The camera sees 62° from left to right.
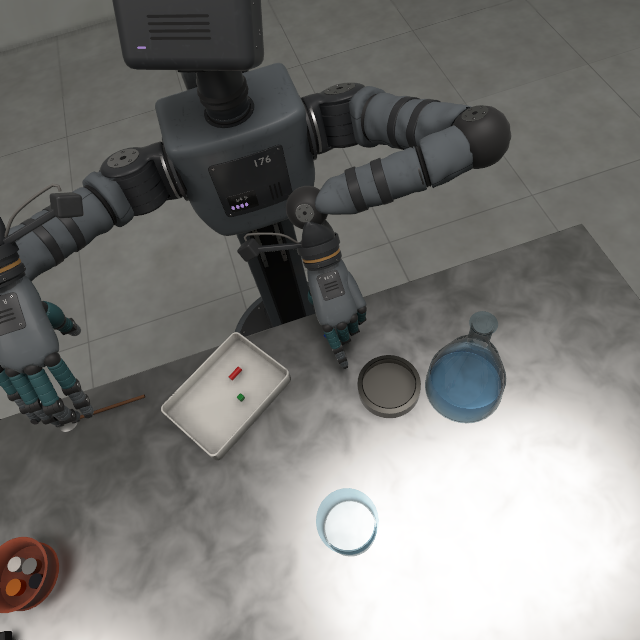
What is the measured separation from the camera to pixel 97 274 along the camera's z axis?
84.27 inches

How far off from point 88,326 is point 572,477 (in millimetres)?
1779

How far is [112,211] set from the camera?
836 millimetres

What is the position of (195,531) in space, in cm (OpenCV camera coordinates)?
(-18.4, 31.3, 78.6)

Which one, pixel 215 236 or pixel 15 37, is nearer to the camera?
pixel 215 236

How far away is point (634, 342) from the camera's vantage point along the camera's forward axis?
85.3cm

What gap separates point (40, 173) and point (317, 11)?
5.459 ft

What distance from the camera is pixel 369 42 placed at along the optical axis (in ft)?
8.79

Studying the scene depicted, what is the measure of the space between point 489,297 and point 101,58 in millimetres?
2805

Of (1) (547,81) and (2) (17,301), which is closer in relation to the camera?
(2) (17,301)

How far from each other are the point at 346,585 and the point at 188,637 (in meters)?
0.22

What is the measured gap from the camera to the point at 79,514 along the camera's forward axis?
817 mm

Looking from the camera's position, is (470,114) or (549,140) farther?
(549,140)

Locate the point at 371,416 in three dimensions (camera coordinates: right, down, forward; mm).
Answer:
(82, 153, 842)

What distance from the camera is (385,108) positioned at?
80.1 centimetres

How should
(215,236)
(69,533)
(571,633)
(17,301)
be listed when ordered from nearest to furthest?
(17,301) → (571,633) → (69,533) → (215,236)

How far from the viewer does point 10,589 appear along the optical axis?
0.76m

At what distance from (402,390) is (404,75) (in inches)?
83.53

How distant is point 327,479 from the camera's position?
801mm

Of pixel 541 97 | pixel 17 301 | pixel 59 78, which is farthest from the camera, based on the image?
pixel 59 78

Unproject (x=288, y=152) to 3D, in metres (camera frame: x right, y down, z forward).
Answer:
(-0.052, -0.274, 0.869)

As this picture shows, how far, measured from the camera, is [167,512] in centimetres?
80.4

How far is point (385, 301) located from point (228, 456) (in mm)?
374
